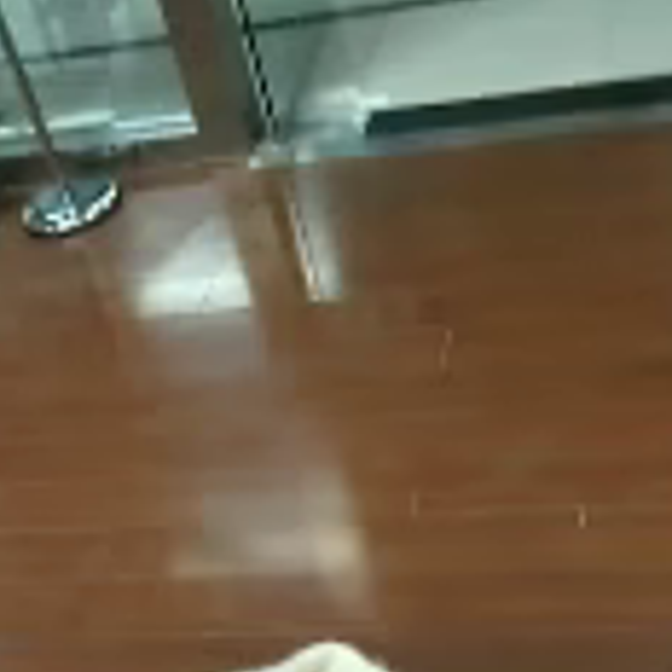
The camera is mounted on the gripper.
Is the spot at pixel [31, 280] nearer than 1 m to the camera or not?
Nope.
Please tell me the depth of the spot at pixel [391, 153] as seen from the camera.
Approximately 2.21 m.
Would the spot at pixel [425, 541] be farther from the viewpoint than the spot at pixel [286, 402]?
Nope.
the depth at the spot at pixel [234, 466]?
Approximately 1.57 m.
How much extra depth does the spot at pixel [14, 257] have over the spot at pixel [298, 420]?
Approximately 0.58 m.
